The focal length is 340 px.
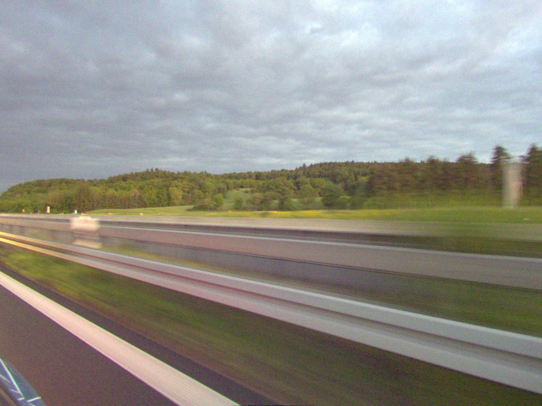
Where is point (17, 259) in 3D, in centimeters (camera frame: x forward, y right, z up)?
(939, -694, -150)

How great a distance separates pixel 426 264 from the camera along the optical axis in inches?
375

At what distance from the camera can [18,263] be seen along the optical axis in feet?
29.6

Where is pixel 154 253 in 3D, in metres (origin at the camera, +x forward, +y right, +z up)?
(12.22, -4.14, -1.77)

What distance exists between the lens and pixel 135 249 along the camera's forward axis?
1106 centimetres

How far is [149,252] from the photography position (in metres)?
12.6

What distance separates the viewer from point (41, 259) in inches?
368

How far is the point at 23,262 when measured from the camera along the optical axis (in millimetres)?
9226

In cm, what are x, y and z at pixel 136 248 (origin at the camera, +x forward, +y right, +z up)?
(1114, -438, -146)

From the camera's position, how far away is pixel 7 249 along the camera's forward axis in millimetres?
12598

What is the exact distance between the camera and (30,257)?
9.79 meters

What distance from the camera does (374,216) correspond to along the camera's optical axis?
137 feet
